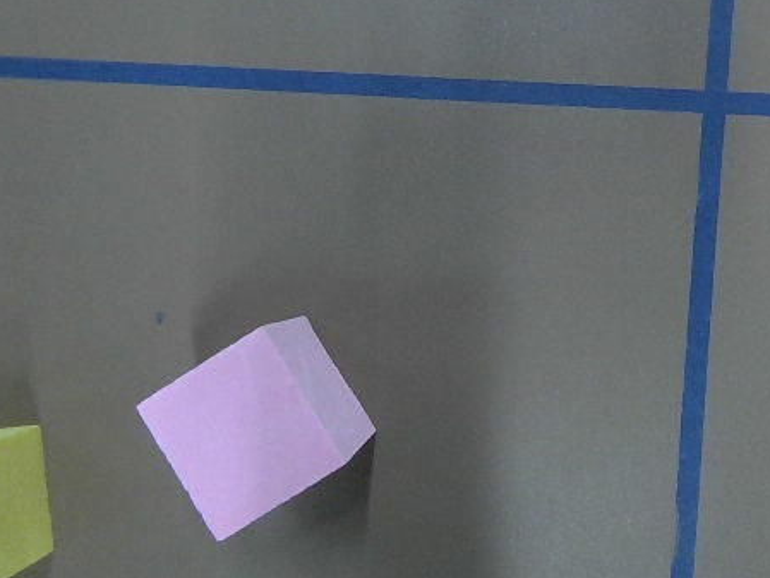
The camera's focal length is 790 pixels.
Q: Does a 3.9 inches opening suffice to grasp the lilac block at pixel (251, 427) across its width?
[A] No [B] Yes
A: [B] Yes
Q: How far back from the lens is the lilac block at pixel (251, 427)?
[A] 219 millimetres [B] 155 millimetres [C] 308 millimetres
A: [C] 308 millimetres
